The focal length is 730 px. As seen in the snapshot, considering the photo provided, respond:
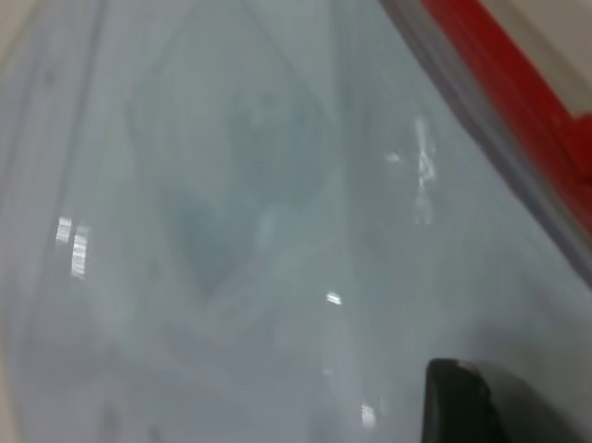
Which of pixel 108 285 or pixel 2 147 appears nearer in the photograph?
pixel 108 285

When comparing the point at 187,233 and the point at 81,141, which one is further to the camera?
the point at 81,141

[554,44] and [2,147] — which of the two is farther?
[2,147]

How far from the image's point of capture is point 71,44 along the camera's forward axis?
0.29 metres

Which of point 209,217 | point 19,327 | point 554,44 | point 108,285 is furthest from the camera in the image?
point 19,327

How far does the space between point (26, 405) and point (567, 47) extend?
23.0 cm

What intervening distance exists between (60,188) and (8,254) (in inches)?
1.75

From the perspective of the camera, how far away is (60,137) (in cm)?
29.1

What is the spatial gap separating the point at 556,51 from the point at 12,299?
235 millimetres

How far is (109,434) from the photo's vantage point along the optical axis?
0.790ft

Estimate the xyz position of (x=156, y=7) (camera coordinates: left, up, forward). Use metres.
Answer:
(0.049, 0.075, 0.253)

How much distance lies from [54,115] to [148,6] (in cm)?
7.0

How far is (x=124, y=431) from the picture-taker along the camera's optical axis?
0.24 metres

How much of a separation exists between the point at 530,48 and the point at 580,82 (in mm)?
14

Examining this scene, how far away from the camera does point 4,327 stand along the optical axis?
300mm

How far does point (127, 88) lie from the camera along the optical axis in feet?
0.85

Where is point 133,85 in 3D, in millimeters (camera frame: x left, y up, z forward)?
(58, 49, 258)

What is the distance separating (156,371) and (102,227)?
6.2 centimetres

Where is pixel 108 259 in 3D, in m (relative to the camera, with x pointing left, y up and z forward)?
(0.067, -0.014, 0.257)

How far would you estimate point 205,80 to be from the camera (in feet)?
0.75

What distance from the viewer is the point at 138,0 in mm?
262

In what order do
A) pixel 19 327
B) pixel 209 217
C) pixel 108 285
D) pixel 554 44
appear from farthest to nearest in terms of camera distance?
pixel 19 327, pixel 108 285, pixel 209 217, pixel 554 44

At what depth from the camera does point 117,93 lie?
0.869 feet
